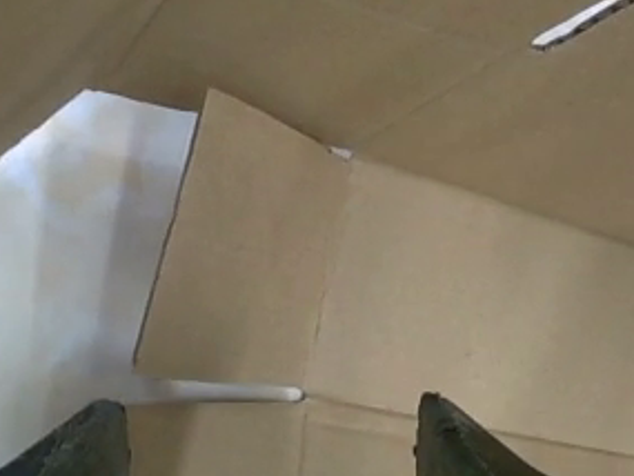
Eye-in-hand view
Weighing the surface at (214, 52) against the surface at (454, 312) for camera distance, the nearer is the surface at (214, 52).
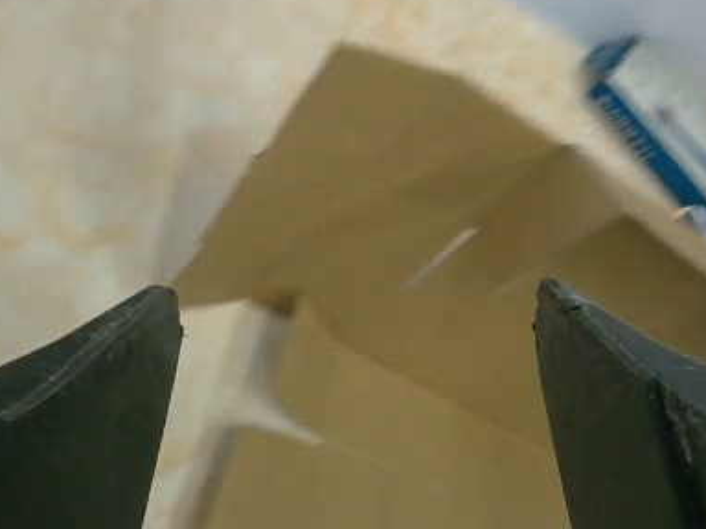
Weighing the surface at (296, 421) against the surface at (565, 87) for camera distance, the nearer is the surface at (296, 421).
